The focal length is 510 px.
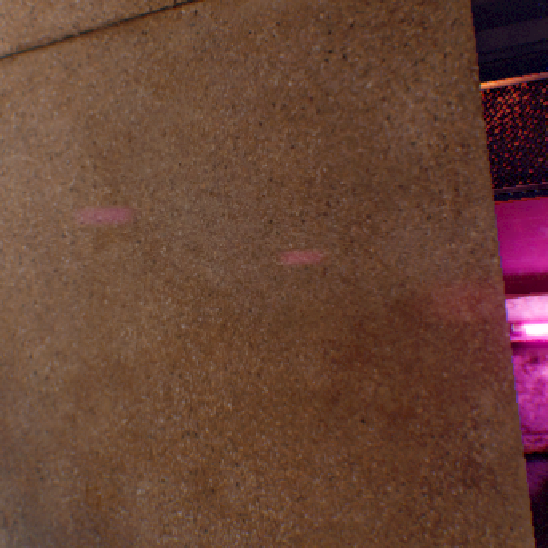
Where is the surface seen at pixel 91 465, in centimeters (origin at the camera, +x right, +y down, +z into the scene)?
(-48, 50, 133)

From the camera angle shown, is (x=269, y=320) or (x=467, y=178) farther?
(x=269, y=320)

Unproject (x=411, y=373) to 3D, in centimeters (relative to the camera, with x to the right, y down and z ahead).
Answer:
(28, 20, 112)

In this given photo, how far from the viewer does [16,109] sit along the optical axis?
4.28ft

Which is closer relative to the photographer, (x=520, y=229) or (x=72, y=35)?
(x=72, y=35)

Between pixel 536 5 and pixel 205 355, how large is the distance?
2883cm

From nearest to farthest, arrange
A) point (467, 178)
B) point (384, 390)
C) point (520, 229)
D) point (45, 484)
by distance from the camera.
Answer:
point (467, 178), point (384, 390), point (45, 484), point (520, 229)

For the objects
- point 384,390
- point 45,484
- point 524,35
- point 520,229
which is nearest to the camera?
point 384,390

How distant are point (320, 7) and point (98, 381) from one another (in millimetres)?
1047

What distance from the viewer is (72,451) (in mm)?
1337

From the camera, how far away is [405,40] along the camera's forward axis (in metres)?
1.07

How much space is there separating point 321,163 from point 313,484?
0.71m

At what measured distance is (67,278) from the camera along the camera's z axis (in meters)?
1.30

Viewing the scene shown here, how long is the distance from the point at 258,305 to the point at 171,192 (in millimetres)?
345

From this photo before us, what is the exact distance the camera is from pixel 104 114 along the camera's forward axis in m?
1.24

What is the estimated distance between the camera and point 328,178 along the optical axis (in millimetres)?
1128

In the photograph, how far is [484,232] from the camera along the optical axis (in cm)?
107

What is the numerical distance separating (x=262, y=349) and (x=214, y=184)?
40 cm

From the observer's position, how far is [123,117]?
4.04 ft

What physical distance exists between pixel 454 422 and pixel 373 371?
182 mm

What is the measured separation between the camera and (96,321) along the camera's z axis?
1292mm

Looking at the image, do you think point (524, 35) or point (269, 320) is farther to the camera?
point (524, 35)

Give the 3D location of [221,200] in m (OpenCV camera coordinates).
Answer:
(-0.13, -0.18, 1.19)
